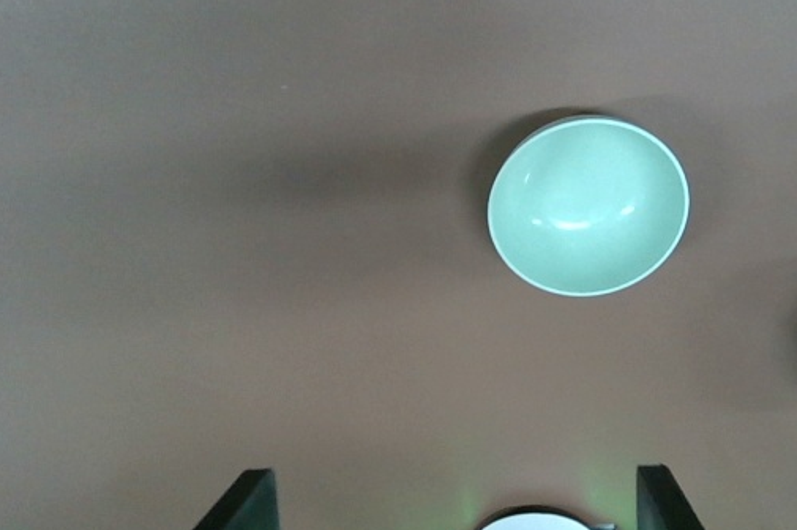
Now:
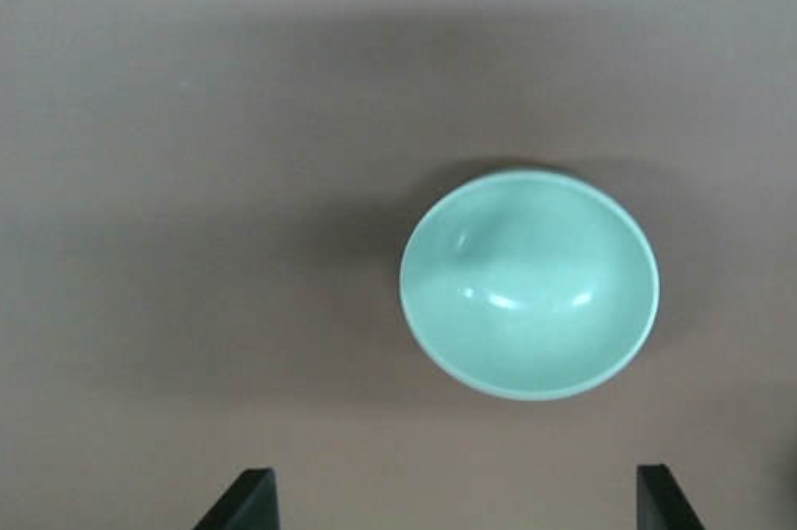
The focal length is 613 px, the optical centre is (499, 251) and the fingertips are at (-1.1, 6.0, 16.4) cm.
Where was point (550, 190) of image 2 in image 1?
[596, 130]
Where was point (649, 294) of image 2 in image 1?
[681, 203]
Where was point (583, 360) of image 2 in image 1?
[630, 261]
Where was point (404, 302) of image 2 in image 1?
[493, 236]
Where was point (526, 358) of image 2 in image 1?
[586, 266]
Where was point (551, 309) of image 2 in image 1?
[602, 224]
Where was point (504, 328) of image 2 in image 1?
[567, 245]
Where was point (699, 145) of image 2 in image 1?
[707, 77]
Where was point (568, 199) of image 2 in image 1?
[611, 135]
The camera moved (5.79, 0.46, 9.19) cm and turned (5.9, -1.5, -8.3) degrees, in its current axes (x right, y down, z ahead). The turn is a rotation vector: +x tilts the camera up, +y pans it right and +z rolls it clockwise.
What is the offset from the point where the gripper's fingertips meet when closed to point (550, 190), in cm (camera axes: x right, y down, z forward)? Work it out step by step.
Match in image 1: (596, 130)
Lens distortion: small
With the camera's turn undone = (596, 130) rotated by (-5.9, 1.5, 8.3) degrees = (623, 210)
Parallax in x = 623 - 550 = 73 px
Pixels from centre = 623 - 499 = 124 px
Depth = (focal length * move right - pixels from centre * move ahead) / parallax = (613 * 5.79 - 124 * 9.19) / 73 = (3549.27 - 1139.56) / 73 = 2409.71 / 73 = 33.0 cm
Right of the camera = (x - centre x) * depth / focal length = (550 - 499) * 33.0 / 613 = 2.7 cm
Down from the camera = (y - centre y) * depth / focal length = (190 - 251) * 33.0 / 613 = -3.3 cm
Offset = (right, down, depth) - fingertips = (2.7, -3.3, 33.0) - (-1.1, 6.0, 16.4) = (3.8, -9.3, 16.6) cm
Would the fingertips close on that exact spot? no
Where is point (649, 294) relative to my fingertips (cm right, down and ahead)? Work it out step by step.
Match in image 1: (681, 203)
Lens distortion: small
With the camera's turn undone = (681, 203) rotated by (-5.9, 1.5, 8.3) degrees = (699, 294)
Parallax in x = 699 - 649 = 50 px
Pixels from centre = 699 - 499 = 200 px
Depth = (focal length * move right - pixels from centre * move ahead) / parallax = (613 * 5.79 - 200 * 9.19) / 50 = (3549.27 - 1838) / 50 = 1711.27 / 50 = 34.2 cm
Right of the camera = (x - centre x) * depth / focal length = (649 - 499) * 34.2 / 613 = 8.4 cm
Down from the camera = (y - centre y) * depth / focal length = (294 - 251) * 34.2 / 613 = 2.4 cm
Offset = (right, down, depth) - fingertips = (8.4, 2.4, 34.2) - (-1.1, 6.0, 16.4) = (9.5, -3.6, 17.8) cm
Would the fingertips close on that exact spot? no
